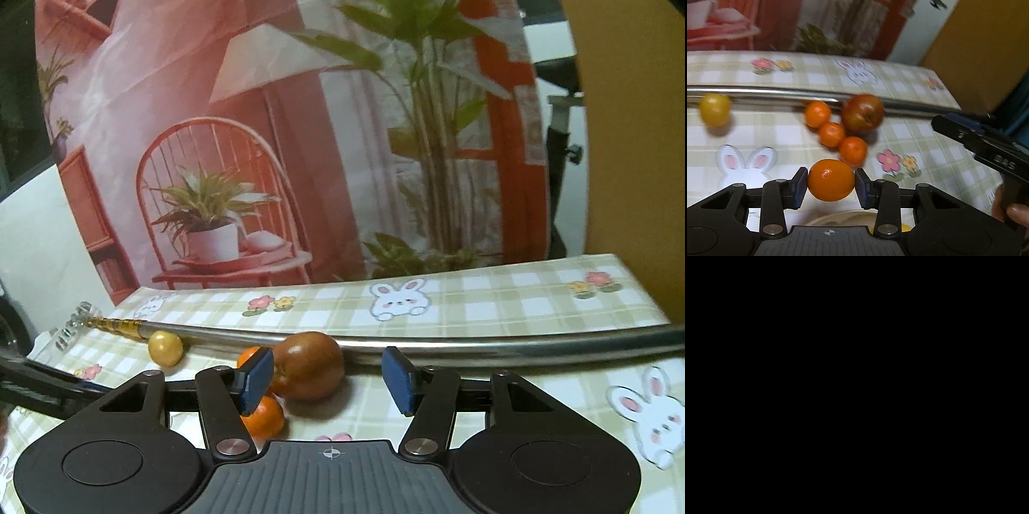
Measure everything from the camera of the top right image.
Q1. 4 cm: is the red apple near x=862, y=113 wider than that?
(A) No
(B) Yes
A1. B

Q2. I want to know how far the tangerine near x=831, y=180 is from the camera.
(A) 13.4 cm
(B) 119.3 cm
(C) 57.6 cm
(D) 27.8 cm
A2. A

